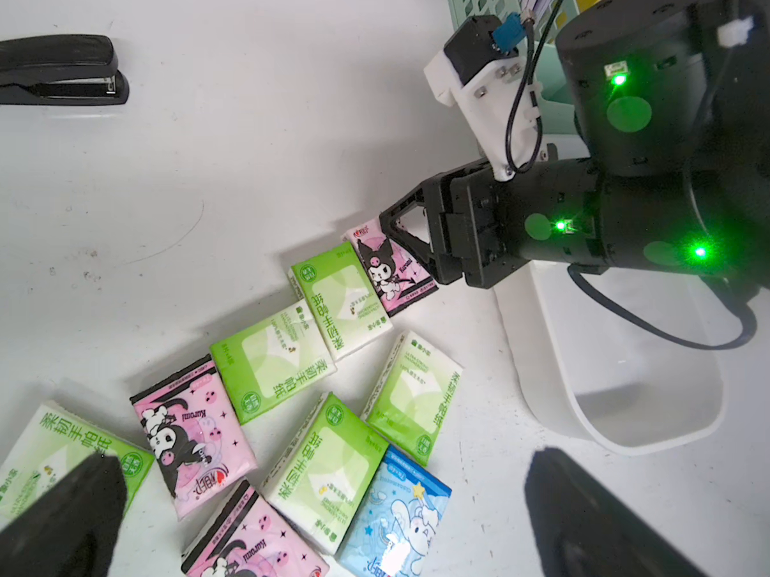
Q1. Aligning with the black stapler. Lateral correction? Vertical correction? Answer in millimetres.
A1. left 195 mm, then up 43 mm

Q2. Aligning with the box located at x=320, y=476. Lateral correction? Vertical correction? Answer in millimetres.
A2. left 4 mm, then down 169 mm

Q3. Aligning with the blue pack located at x=389, y=540. Lateral correction? Vertical correction? Answer in millimetres.
A3. right 39 mm, then down 201 mm

Q4. What is the forward (approach-axis) distance from the jaw tips to the box located at x=320, y=476? Answer in millimetres.
A4. 116 mm

Q5. What's the lateral misalignment of the light green pack located at x=414, y=390 relative to the jaws? Answer in millimetres.
A5. right 63 mm

Q6. If the hand keeps moving straight where it points, how far until the fingertips are level with the light green pack located at x=414, y=390? Answer in millimetres.
A6. 165 mm

